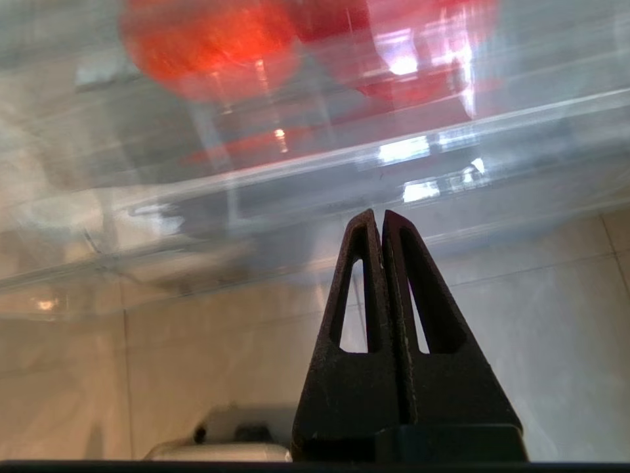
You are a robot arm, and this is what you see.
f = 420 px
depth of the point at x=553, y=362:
90 centimeters
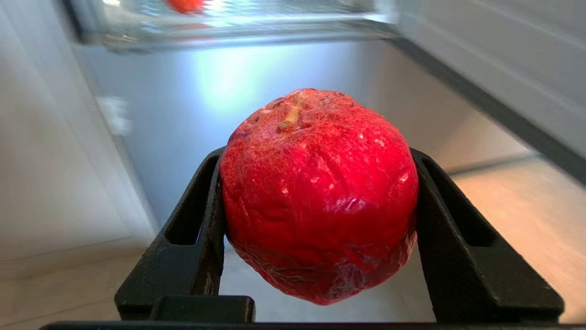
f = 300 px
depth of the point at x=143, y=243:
102 centimeters
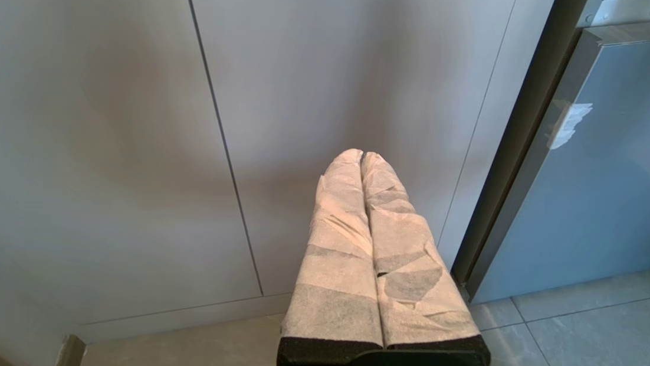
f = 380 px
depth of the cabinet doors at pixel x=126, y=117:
55 centimeters
